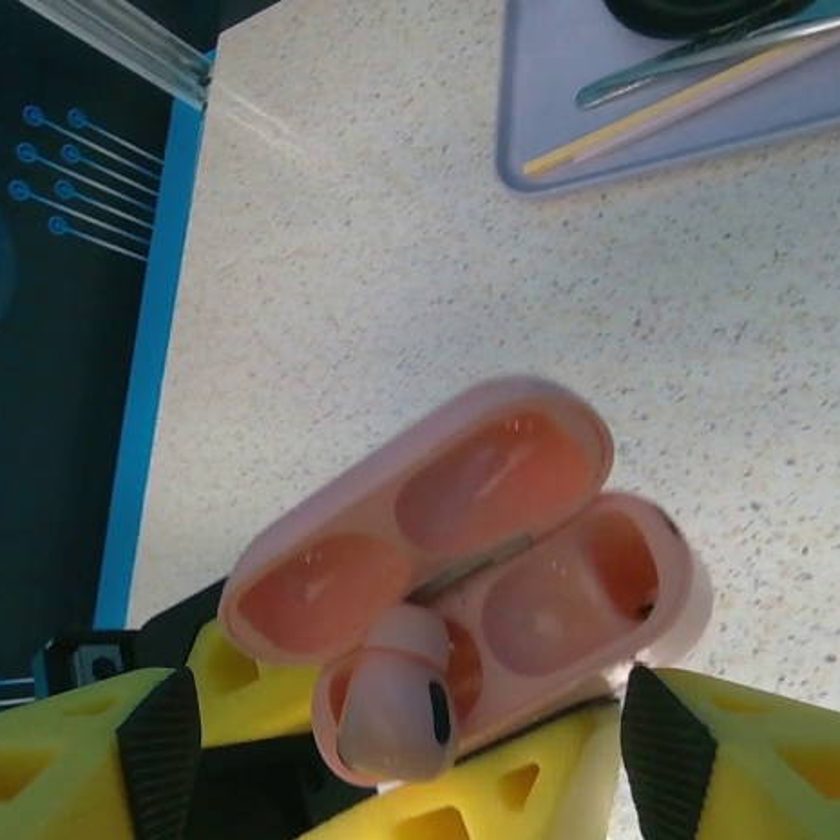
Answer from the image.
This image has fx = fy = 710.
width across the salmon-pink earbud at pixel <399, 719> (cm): 1.4
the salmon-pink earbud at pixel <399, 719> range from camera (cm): 9.0
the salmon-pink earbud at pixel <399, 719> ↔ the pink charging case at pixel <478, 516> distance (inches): 1.1
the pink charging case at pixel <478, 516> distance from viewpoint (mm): 94
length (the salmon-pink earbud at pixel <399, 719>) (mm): 22
